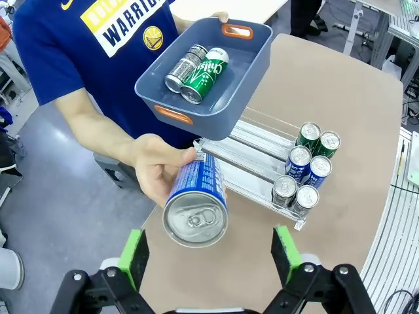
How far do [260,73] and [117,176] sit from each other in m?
1.543

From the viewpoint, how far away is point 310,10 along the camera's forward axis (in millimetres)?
1692

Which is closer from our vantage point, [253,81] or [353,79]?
[253,81]

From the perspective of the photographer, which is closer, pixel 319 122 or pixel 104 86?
pixel 104 86

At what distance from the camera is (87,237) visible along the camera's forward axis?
1.570 metres

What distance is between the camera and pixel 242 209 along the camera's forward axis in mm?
622

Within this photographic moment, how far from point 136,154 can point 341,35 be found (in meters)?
2.811

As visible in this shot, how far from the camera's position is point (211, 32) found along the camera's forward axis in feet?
1.726

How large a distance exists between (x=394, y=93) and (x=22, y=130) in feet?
11.488

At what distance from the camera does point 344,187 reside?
0.595 metres

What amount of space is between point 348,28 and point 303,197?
276.7 cm

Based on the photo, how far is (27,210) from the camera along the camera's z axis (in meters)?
1.754

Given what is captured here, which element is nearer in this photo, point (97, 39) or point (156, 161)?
point (156, 161)

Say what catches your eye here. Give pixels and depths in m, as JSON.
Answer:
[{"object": "green can", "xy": [203, 72], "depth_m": 0.456}, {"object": "black-and-silver can", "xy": [185, 67], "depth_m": 0.468}]

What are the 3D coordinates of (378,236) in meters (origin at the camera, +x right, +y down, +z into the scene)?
(0.568, 0.263, 0.621)

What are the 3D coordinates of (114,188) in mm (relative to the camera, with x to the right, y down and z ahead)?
(-745, 229, 1732)

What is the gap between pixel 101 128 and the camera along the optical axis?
43.0cm

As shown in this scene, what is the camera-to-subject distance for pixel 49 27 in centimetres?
32.8
